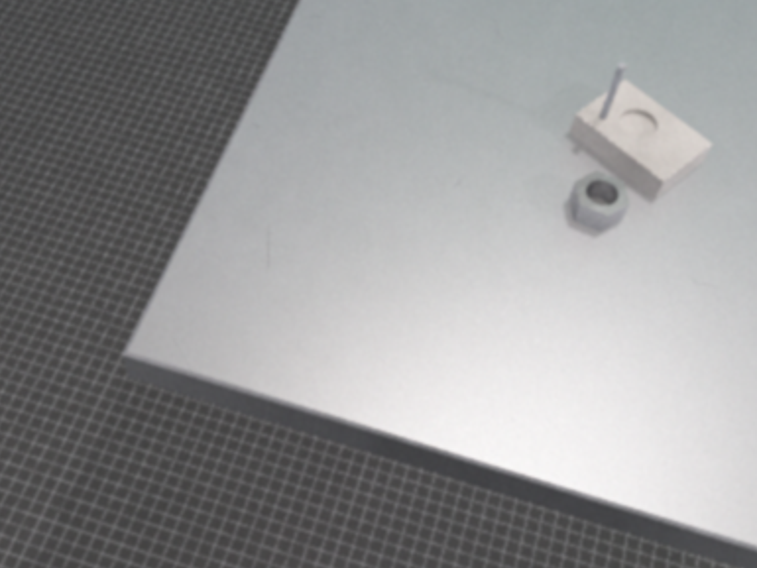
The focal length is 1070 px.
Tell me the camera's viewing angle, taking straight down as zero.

35 degrees

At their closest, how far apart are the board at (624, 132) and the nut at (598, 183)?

2cm

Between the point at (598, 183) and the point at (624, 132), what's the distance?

5cm

